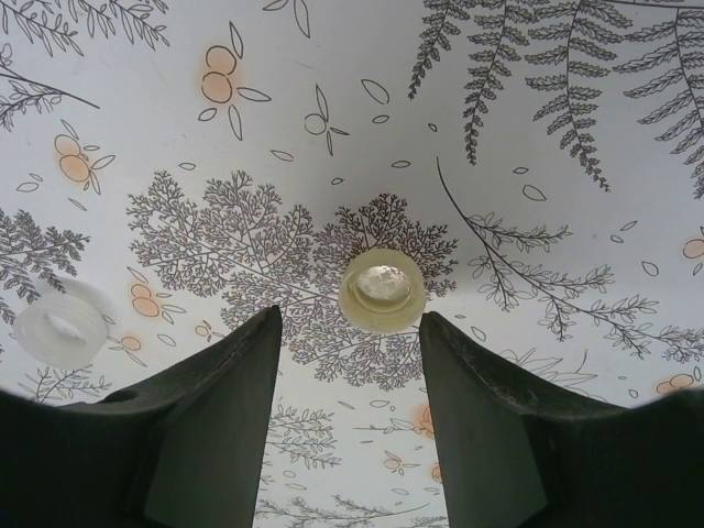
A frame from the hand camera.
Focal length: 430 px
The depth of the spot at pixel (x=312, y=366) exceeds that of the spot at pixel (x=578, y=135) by 2.3 inches.
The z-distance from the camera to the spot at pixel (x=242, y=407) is 3.9 inches.
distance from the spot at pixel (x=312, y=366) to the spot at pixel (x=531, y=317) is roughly 3.6 inches
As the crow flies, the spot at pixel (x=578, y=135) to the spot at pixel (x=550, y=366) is 3.7 inches.
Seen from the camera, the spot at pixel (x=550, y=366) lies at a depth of 6.9 inches.
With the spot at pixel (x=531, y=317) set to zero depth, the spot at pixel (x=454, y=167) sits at -1.0 inches.
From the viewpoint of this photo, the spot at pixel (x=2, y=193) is 6.2 inches away.
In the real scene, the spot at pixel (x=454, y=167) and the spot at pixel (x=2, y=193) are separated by 6.4 inches, point to point.
